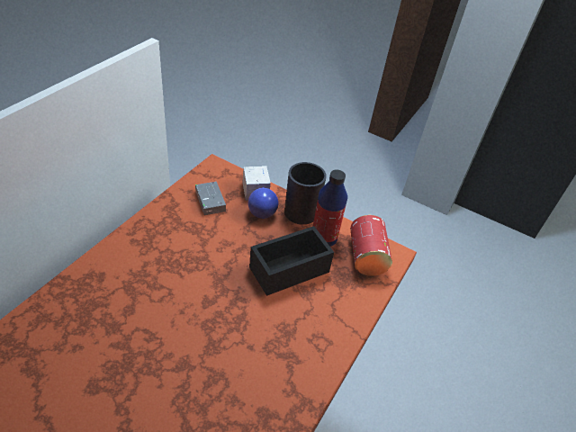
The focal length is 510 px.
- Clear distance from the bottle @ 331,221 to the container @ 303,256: 1.5 centimetres
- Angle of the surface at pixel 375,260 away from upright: 0 degrees
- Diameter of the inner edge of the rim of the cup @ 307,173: 7.1 centimetres
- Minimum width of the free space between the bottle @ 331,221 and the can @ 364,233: 2.2 centimetres
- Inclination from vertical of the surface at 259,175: 90 degrees
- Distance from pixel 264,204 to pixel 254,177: 9.3 centimetres
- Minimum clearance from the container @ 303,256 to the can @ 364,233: 4.6 centimetres
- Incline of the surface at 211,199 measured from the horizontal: 0 degrees
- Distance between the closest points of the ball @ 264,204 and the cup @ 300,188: 1.7 centimetres
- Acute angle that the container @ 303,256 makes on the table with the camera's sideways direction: 29 degrees
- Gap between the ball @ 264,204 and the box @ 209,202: 4.8 centimetres
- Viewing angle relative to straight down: 46 degrees
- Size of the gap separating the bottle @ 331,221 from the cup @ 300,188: 1.8 centimetres
